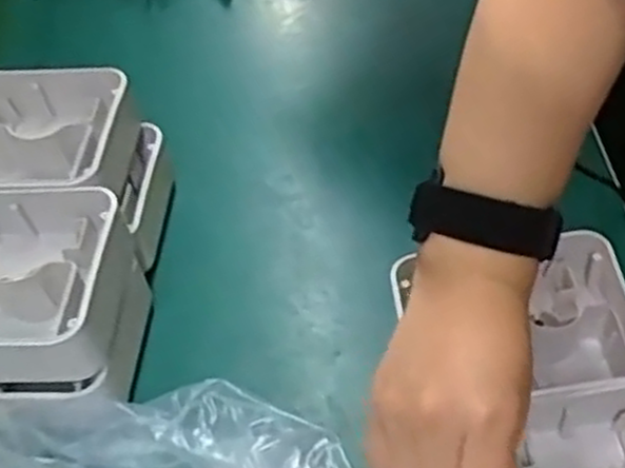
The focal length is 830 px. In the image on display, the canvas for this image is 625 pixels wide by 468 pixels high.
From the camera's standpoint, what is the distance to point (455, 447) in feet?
1.038

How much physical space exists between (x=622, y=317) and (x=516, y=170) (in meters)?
0.141

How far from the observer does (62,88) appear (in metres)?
0.525

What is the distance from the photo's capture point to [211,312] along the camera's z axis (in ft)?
1.638

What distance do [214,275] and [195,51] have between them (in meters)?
0.235

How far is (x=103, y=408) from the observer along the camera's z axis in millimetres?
422

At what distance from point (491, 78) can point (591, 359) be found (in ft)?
0.620

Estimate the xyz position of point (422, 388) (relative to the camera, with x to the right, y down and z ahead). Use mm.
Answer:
(44, 62, 332)

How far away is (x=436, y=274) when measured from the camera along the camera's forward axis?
0.356 metres

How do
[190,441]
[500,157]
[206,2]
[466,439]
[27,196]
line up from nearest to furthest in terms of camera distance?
[466,439] < [500,157] < [190,441] < [27,196] < [206,2]

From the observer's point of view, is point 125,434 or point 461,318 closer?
point 461,318

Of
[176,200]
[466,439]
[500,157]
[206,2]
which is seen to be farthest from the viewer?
[206,2]

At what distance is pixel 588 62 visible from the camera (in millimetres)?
334

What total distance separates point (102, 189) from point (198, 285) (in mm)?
89

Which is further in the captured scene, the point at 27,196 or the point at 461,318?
the point at 27,196

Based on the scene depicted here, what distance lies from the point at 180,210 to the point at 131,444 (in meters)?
0.170

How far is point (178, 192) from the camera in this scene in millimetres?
558

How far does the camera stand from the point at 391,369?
0.354m

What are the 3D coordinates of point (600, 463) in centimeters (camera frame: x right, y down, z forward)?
(14.9, 11.9, 42.1)

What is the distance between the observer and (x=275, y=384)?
1.522 feet

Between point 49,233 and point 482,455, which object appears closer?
point 482,455

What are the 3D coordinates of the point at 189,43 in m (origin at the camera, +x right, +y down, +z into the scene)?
(-0.098, -0.153, 0.675)

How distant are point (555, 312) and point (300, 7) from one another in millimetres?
360
